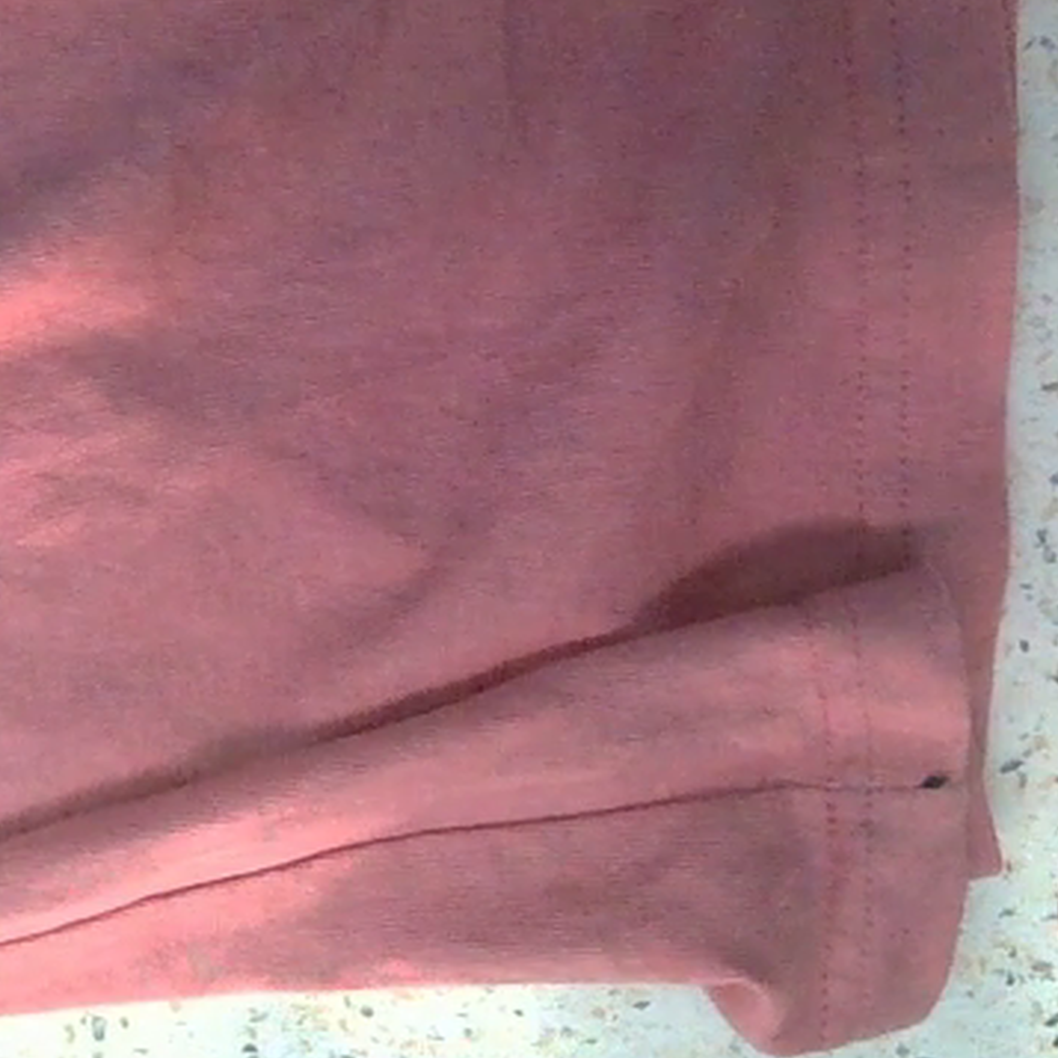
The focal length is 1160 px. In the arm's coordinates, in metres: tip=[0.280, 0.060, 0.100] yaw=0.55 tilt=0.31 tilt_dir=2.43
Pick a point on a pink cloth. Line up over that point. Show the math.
Pink cloth: pixel (280, 285)
Spot straight below the gripper: (569, 562)
Offset right in the picture ≈ -0.044 m
Offset up in the picture ≈ 0.043 m
Picture right, in the arm's axes = (cos(yaw), sin(yaw)) = (cos(0.55), sin(0.55)) = (0.853, 0.523)
Picture up, in the arm's axes = (-sin(yaw), cos(yaw)) = (-0.523, 0.853)
Move = offset right × picture right + offset up × picture up = -0.044 × (0.853, 0.523) + 0.043 × (-0.523, 0.853) = (-0.060, 0.014) m
New position = tip + move = (0.280, 0.060) + (-0.060, 0.014) = (0.220, 0.074) m
Length of the move = √((-0.060)² + 0.014²) = 0.062 m
Lined up already (within 0.02 m)? 0.062 ≥ 0.02, so no
